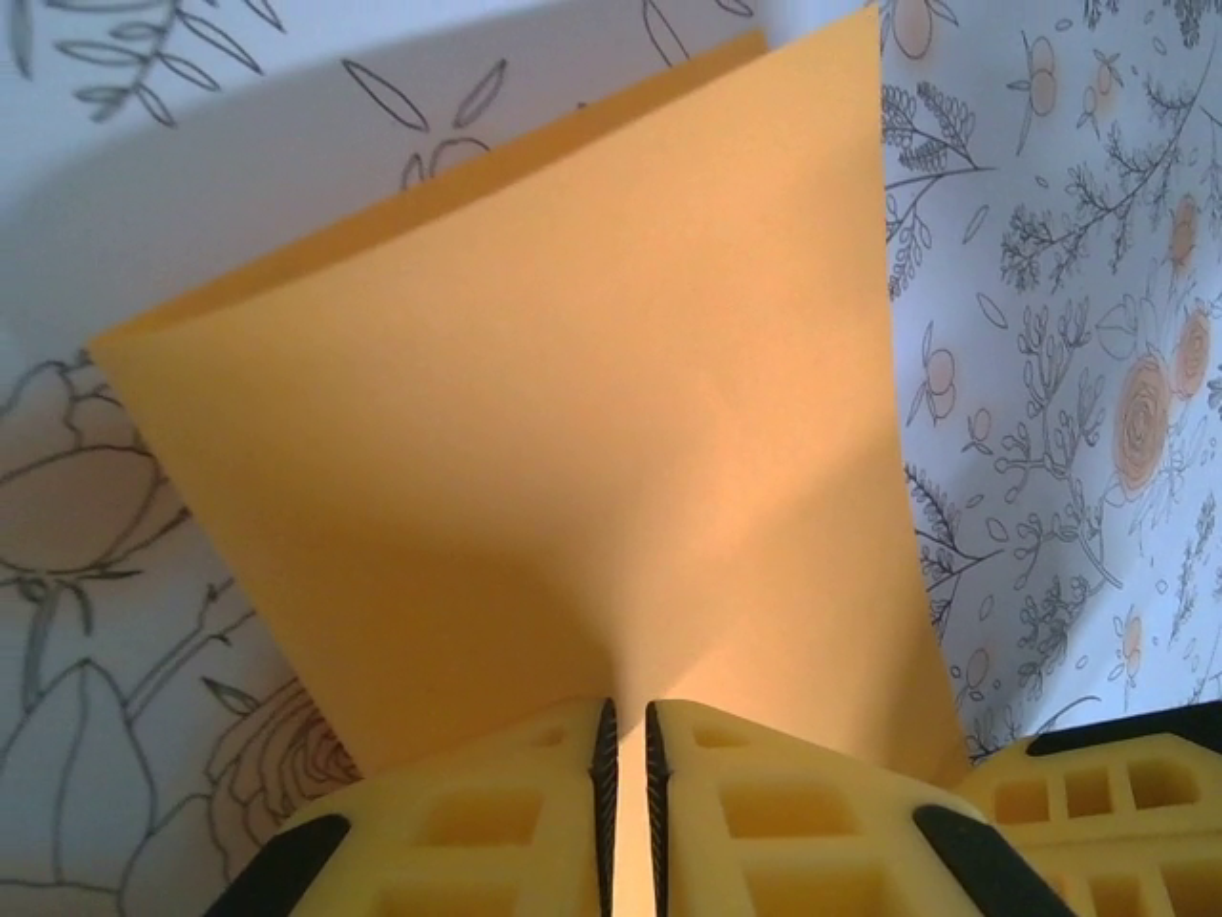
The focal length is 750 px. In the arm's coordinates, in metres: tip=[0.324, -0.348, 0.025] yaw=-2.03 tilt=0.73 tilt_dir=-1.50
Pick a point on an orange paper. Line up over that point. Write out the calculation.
Orange paper: pixel (541, 434)
Going straight down, the gripper lands at: (595, 710)
Offset right in the image ≈ -0.013 m
Offset up in the image ≈ 0.038 m
Image right, in the arm's axes = (cos(yaw), sin(yaw)) = (cos(-2.03), sin(-2.03)) = (-0.443, -0.896)
Image up, in the arm's axes = (-sin(yaw), cos(yaw)) = (0.896, -0.443)
Move = offset right * image right + offset up * image up = -0.013 * (-0.443, -0.896) + 0.038 * (0.896, -0.443) = (0.040, -0.005) m
New position = tip + move = (0.324, -0.348) + (0.040, -0.005) = (0.364, -0.353) m
Length of the move = sqrt(0.040^2 + (-0.005)^2) = 0.040 m
Already lined up (within 0.02 m)? 0.040 >= 0.02, so no
